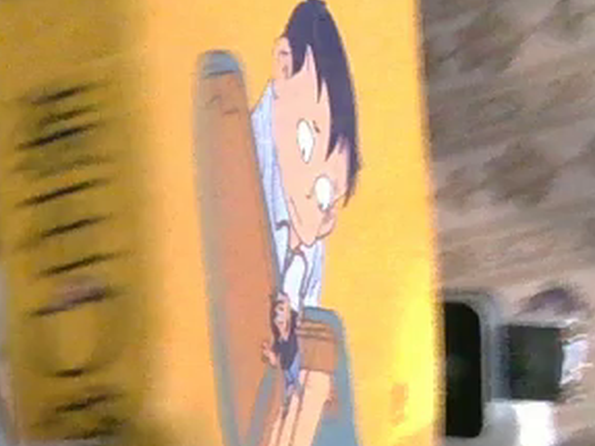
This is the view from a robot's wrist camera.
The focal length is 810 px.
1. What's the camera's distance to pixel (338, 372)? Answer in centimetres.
14.6 centimetres.
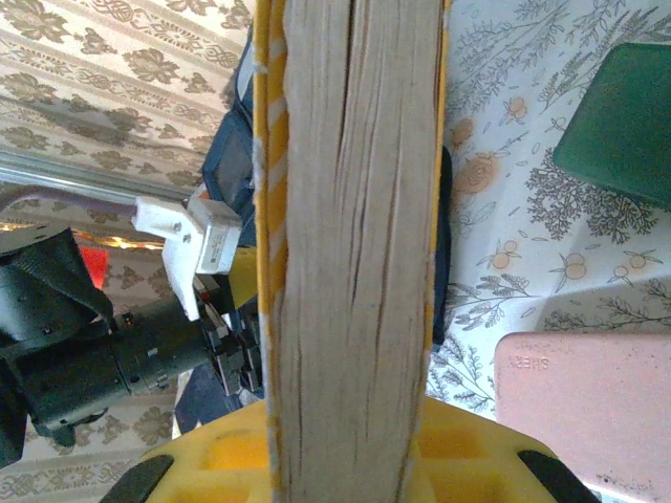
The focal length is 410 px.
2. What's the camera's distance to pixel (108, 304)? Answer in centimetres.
26.1 centimetres.
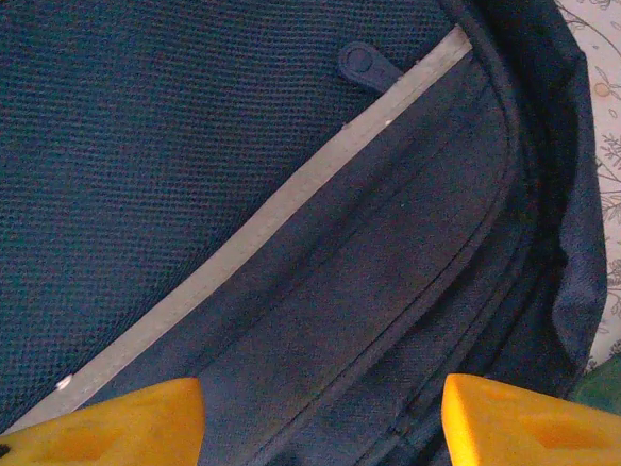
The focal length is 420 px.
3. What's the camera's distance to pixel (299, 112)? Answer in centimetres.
14.0 centimetres.
